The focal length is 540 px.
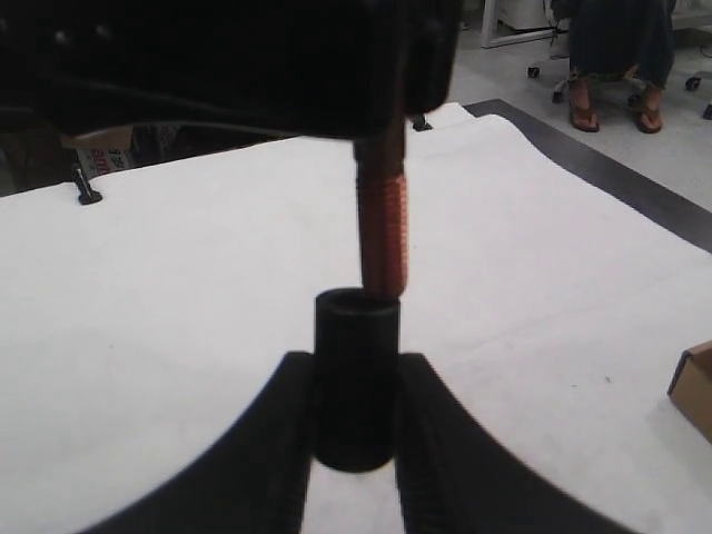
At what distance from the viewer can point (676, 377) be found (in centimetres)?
34.4

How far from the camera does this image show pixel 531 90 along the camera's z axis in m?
2.798

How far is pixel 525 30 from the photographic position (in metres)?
3.357

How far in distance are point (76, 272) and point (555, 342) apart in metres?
0.405

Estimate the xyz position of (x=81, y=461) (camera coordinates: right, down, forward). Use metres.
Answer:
(-0.166, 0.131, 0.331)

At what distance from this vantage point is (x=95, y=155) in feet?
5.955

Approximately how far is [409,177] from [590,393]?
1.028 feet

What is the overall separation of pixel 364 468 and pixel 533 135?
637 mm

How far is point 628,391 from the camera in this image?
35.9 centimetres

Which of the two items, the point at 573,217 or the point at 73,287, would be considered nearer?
the point at 73,287

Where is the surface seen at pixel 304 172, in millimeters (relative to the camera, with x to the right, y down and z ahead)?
(-61, -79, 622)

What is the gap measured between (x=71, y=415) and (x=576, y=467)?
0.315 metres

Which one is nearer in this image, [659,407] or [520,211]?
[659,407]

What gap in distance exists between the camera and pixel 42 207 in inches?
22.87

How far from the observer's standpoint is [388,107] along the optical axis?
9.0 centimetres

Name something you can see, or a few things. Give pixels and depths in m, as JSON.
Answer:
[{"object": "black sleeve", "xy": [356, 379], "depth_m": 0.107}]

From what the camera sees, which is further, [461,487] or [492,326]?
[492,326]

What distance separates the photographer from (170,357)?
397 mm
